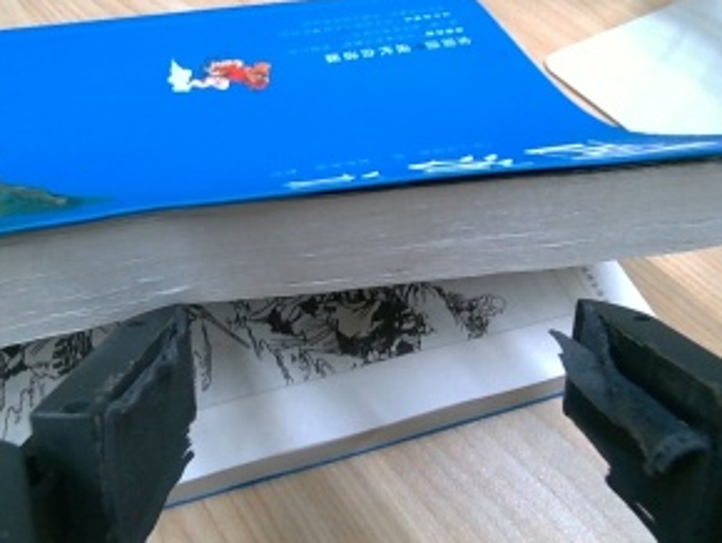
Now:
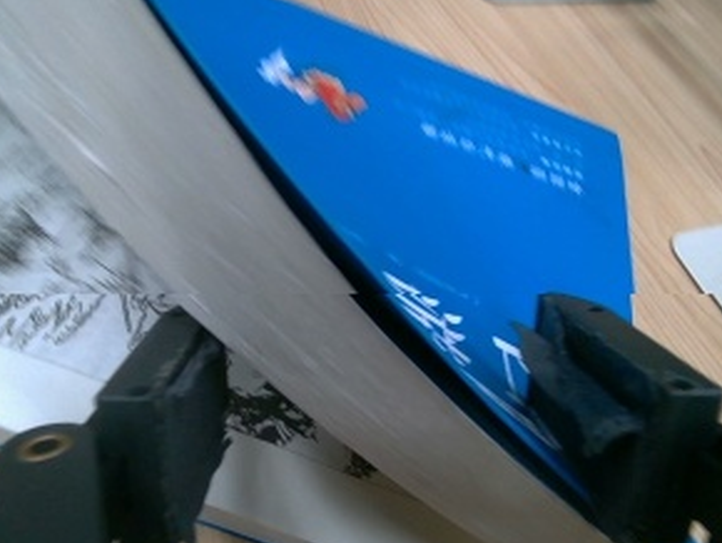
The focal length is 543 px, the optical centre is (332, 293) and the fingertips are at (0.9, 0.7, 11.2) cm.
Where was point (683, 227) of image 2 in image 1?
[553, 50]
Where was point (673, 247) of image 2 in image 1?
[548, 67]
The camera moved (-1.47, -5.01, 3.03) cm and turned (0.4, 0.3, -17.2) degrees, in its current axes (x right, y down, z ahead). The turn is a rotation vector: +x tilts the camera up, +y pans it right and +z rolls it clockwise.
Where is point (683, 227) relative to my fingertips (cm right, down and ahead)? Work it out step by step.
Same point in image 1: (553, 50)
Lens distortion: small
Corrected for the turn = (553, 50) rotated by (-0.4, -0.3, 17.2) degrees = (610, 130)
Parallax in y = 130 − 227 = -97 px
Pixels from centre = 130 − 293 = -163 px
Depth = (focal length × move down − pixels from centre × move ahead) ÷ parallax = (543 × (-5.01) − (-163) × 3.03) ÷ (-97) = (-2720.43 − (-493.89)) ÷ (-97) = -2226.54 ÷ (-97) = 23.0 cm
Right of the camera = (x − centre x) × depth ÷ focal length = (683 − 332) × 23.0 ÷ 543 = 14.9 cm
Down from the camera = (y − centre y) × depth ÷ focal length = (227 − 293) × 23.0 ÷ 543 = -2.8 cm
From the fingertips = (right, down, depth) − fingertips = (14.9, -2.8, 23.0) − (0.9, 0.7, 11.2) = (14.0, -3.5, 11.8) cm
If I closed now, would that point be between the fingertips? no
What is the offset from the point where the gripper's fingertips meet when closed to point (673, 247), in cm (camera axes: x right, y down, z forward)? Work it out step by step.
Same point in image 1: (548, 67)
Lens distortion: small
Corrected for the turn = (548, 67) rotated by (-0.4, -0.3, 17.2) degrees = (601, 145)
Parallax in y = 145 − 247 = -102 px
Pixels from centre = 145 − 293 = -148 px
Depth = (focal length × move down − pixels from centre × move ahead) ÷ parallax = (543 × (-5.01) − (-148) × 3.03) ÷ (-102) = (-2720.43 − (-448.44)) ÷ (-102) = -2271.99 ÷ (-102) = 22.3 cm
Right of the camera = (x − centre x) × depth ÷ focal length = (673 − 332) × 22.3 ÷ 543 = 14.0 cm
Down from the camera = (y − centre y) × depth ÷ focal length = (247 − 293) × 22.3 ÷ 543 = -1.9 cm
From the fingertips = (right, down, depth) − fingertips = (14.0, -1.9, 22.3) − (0.9, 0.7, 11.2) = (13.1, -2.6, 11.1) cm
If I closed now, would that point be between the fingertips? no
